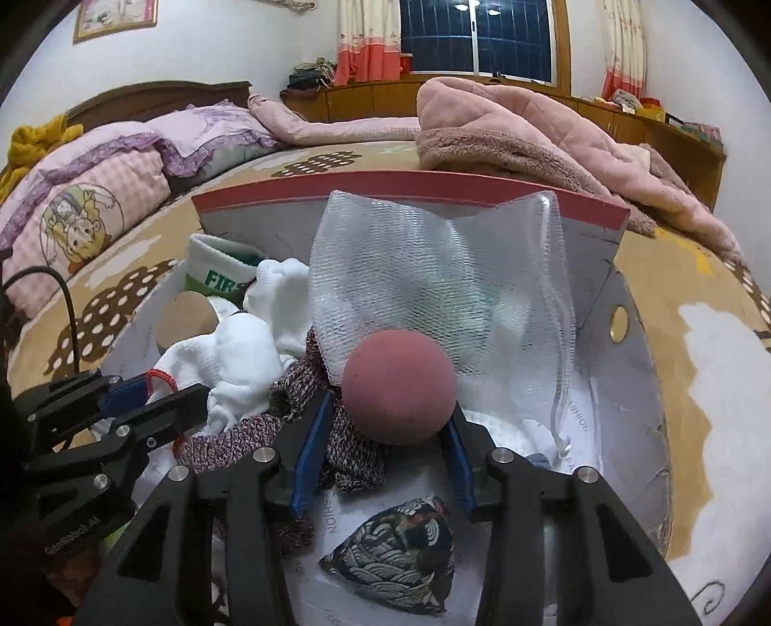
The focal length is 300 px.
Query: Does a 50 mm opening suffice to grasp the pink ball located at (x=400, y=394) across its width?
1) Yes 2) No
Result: 1
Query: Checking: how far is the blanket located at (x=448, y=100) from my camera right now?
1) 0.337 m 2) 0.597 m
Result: 1
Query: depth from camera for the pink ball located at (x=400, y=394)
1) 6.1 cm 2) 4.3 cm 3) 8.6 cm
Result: 3
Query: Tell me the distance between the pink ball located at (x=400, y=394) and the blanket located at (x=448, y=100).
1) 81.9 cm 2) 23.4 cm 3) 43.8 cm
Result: 3
